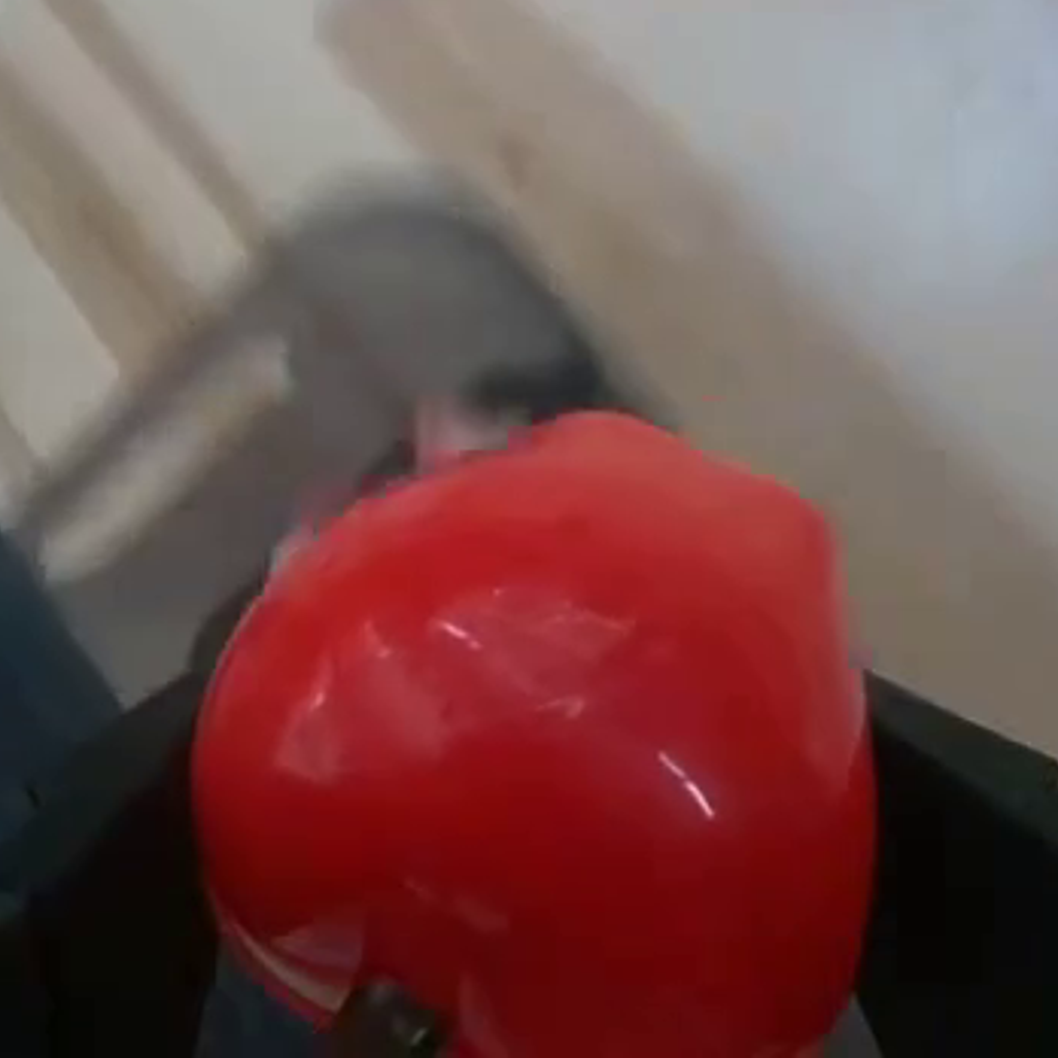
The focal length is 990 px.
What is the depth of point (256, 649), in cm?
7.7
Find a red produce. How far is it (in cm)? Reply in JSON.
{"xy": [539, 737], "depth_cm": 6.6}
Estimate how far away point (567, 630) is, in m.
0.07
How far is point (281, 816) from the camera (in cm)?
7.0
